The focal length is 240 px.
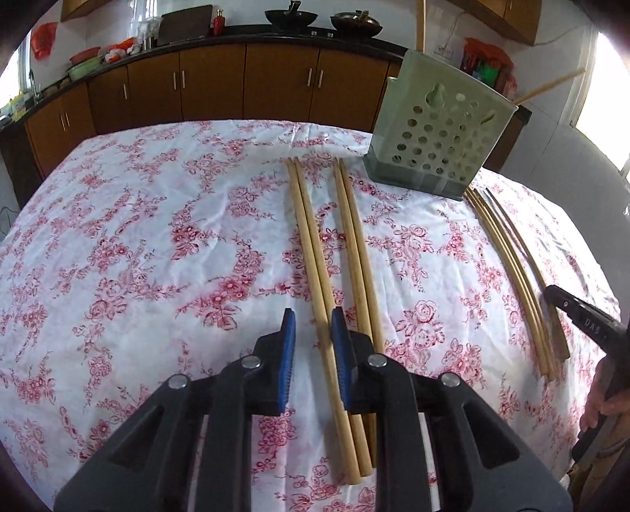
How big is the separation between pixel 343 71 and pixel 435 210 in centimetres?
121.1

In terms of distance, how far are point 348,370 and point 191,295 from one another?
0.109 metres

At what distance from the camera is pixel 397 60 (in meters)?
0.924

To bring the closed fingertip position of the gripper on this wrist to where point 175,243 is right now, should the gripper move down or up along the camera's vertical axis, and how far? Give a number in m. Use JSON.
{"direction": "up", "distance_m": 0.045}

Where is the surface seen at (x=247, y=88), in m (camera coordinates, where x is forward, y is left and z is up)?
(1.046, 0.356, 0.917)

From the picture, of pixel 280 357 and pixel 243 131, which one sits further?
pixel 243 131

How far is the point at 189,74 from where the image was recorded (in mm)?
910

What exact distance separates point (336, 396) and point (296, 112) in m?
1.405

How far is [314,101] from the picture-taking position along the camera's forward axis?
1.144 meters

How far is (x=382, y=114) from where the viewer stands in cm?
21.2

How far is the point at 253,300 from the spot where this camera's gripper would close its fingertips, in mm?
38

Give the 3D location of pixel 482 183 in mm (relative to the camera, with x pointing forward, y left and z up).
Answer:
(315, -278, 122)

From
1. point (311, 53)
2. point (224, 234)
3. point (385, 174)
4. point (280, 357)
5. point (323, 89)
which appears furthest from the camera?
point (323, 89)

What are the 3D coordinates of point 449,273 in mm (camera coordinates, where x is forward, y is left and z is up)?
(176, -112, -14)

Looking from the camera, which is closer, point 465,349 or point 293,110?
point 465,349

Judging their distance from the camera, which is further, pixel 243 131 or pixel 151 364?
pixel 243 131

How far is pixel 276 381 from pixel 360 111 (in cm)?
145.8

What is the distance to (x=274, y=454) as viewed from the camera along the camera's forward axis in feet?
0.287

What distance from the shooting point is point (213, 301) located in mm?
134

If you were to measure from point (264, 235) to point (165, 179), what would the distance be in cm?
12.9

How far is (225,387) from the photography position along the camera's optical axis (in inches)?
2.17

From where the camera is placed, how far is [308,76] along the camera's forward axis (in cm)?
102.5

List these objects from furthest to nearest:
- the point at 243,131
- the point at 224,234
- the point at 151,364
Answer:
the point at 243,131
the point at 224,234
the point at 151,364

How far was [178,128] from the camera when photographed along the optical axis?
0.274m

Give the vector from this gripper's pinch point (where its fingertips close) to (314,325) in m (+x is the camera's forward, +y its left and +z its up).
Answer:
(0.005, -0.001, -0.004)

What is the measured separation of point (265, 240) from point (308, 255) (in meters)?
0.033

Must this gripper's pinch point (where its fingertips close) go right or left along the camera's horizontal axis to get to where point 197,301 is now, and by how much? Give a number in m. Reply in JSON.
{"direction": "left", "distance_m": 0.069}
